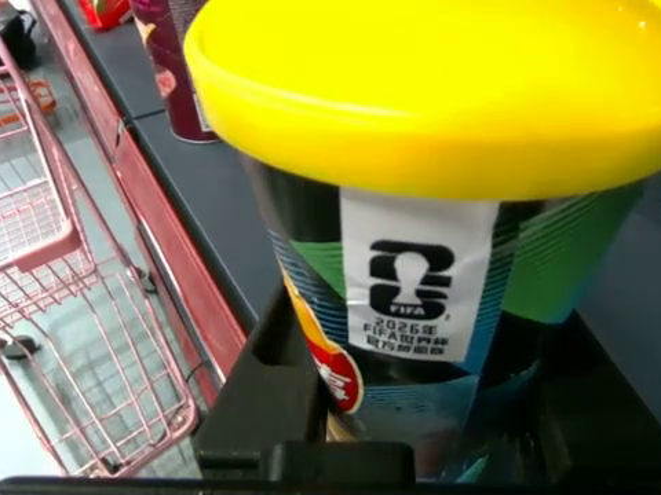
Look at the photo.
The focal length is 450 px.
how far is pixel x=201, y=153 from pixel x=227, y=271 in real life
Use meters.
Approximately 0.129 m.

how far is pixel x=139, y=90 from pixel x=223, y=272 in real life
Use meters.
Approximately 0.253 m.

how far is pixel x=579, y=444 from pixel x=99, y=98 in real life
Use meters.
Approximately 0.498 m.

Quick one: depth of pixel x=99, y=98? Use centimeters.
Approximately 45.5 cm.

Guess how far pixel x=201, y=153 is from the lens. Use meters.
Approximately 0.369 m.

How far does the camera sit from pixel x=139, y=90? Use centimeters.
Approximately 44.2 cm.

